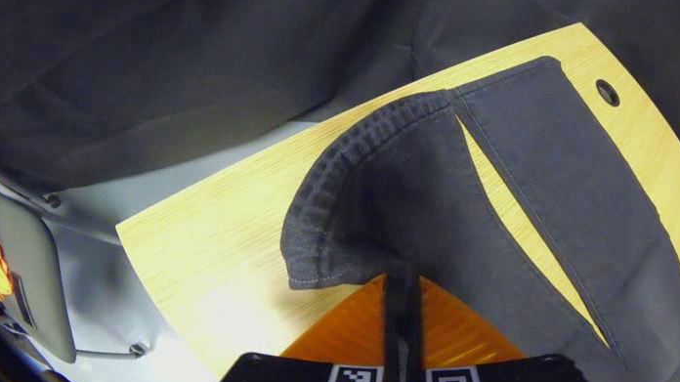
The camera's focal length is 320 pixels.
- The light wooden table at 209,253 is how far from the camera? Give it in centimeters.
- 22.6 centimetres.
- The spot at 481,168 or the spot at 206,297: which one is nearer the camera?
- The spot at 206,297.
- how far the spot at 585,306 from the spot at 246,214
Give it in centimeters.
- 32.7 centimetres.
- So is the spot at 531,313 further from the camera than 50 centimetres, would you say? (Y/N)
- N.
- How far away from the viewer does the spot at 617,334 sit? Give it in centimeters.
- 19.9 centimetres.
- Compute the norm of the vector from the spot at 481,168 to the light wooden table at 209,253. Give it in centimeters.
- 24.5 centimetres.
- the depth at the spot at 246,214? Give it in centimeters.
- 23.6 centimetres.
